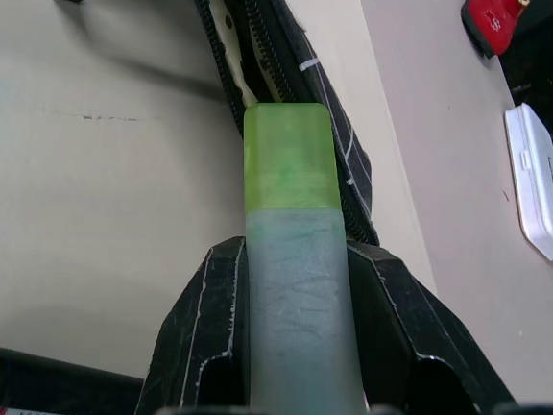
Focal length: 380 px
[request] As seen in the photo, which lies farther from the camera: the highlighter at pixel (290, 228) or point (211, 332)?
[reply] highlighter at pixel (290, 228)
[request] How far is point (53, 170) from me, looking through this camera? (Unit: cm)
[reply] 12.3
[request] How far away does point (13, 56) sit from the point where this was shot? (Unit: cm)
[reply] 12.5
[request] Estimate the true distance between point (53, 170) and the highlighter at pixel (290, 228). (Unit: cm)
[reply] 8.6
